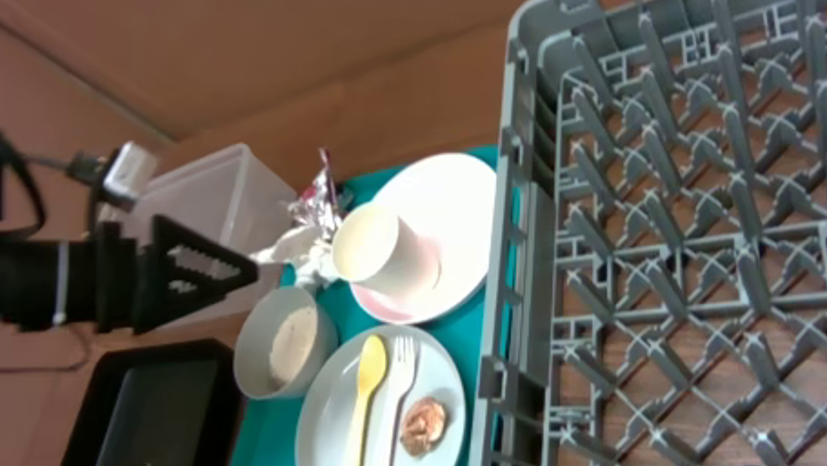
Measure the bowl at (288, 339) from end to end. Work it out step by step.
True span ≈ 11.9 cm
Opposite edges: (249, 395), (313, 298)
Span in the image = sqrt((313 - 249)^2 + (395 - 298)^2) = 116 px
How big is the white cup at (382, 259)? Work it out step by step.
True span ≈ 9.5 cm
Opposite edges: (344, 221), (417, 294)
Span in the image = sqrt((417 - 344)^2 + (294 - 221)^2) = 103 px
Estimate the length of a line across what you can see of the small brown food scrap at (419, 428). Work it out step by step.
True span ≈ 4.5 cm
Opposite edges: (403, 445), (442, 406)
Span in the image = sqrt((442 - 403)^2 + (445 - 406)^2) = 55 px
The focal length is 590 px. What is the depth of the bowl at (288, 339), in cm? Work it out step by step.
Depth = focal length * true span / span in the image = 590 * 11.9 / 116 = 60.5 cm
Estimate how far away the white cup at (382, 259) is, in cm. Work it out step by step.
Depth = focal length * true span / span in the image = 590 * 9.5 / 103 = 54.4 cm
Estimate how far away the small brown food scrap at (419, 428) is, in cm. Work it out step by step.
Depth = focal length * true span / span in the image = 590 * 4.5 / 55 = 48.3 cm
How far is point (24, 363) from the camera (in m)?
0.90
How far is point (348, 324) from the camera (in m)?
0.62
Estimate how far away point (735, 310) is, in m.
0.40
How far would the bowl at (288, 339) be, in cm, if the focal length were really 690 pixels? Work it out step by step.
Depth = focal length * true span / span in the image = 690 * 11.9 / 116 = 70.8 cm
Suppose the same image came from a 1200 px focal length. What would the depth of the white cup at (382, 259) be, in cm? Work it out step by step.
Depth = focal length * true span / span in the image = 1200 * 9.5 / 103 = 110.7 cm
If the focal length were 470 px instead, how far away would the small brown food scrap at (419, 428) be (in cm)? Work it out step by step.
Depth = focal length * true span / span in the image = 470 * 4.5 / 55 = 38.5 cm
